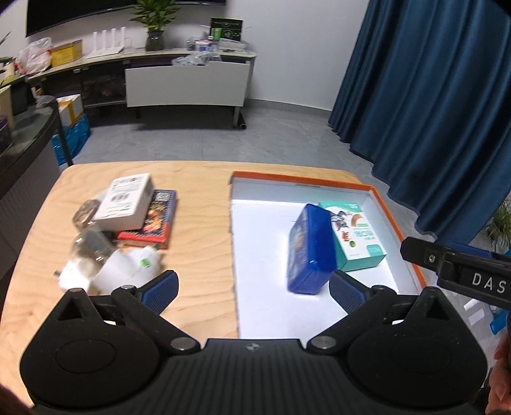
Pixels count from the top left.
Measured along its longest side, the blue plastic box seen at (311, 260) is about 10 cm.
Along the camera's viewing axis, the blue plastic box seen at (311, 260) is 23 cm out.
